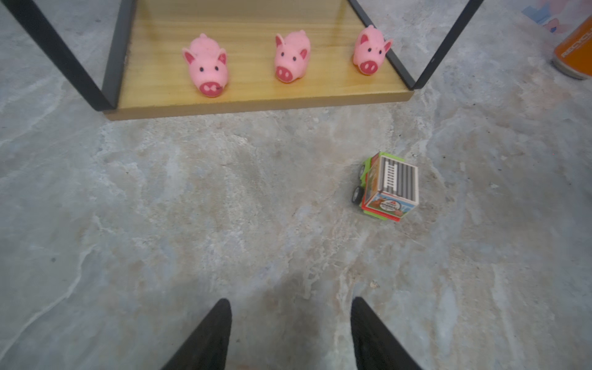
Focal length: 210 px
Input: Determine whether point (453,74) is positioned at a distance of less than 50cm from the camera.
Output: yes
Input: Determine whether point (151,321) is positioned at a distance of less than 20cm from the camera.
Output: yes
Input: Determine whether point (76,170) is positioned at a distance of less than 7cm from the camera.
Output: no
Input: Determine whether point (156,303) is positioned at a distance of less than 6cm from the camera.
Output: no
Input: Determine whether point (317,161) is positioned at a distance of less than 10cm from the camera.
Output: no
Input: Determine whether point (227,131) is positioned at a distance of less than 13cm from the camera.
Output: no
